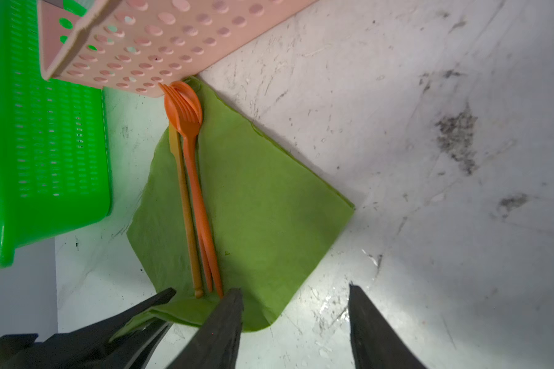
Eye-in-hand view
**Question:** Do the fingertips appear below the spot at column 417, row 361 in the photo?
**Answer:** No

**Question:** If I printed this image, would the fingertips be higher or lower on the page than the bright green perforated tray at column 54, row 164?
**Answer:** Lower

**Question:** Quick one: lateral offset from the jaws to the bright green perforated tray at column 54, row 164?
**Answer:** Left by 10.9 in

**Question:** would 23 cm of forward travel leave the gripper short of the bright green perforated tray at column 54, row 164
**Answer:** No

